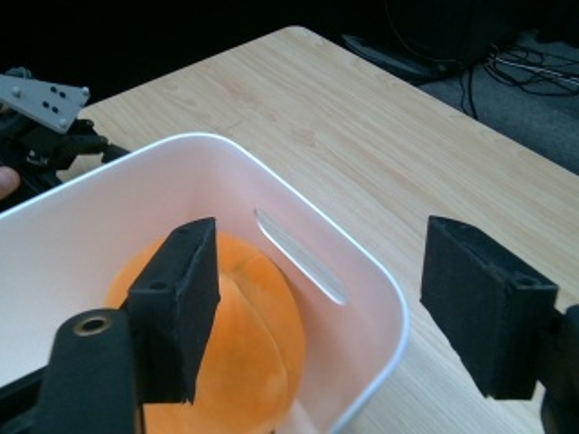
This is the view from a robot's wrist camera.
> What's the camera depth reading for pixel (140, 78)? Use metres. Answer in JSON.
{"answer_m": 1.49}
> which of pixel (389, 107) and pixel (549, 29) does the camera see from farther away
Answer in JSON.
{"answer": "pixel (549, 29)"}
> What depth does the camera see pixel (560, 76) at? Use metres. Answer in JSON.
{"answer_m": 1.69}
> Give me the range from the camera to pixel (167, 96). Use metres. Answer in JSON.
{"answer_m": 0.52}
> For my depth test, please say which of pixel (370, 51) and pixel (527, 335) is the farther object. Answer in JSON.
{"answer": "pixel (370, 51)"}
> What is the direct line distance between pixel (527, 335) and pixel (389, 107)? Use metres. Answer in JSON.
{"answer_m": 0.47}
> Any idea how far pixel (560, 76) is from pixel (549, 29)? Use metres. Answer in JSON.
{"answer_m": 0.32}
